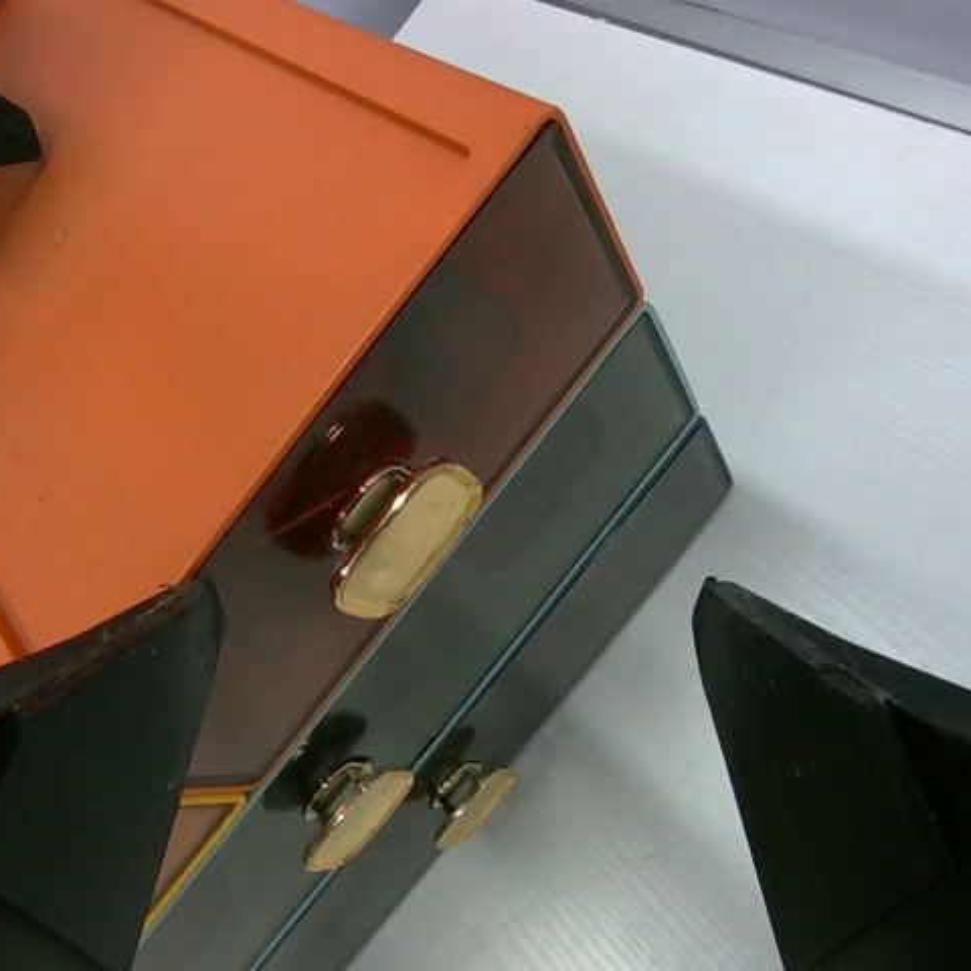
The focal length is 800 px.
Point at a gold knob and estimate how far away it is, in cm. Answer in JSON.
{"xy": [359, 798], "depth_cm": 23.0}
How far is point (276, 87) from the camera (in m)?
0.184
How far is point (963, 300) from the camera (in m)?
0.323
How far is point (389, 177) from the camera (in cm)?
15.7
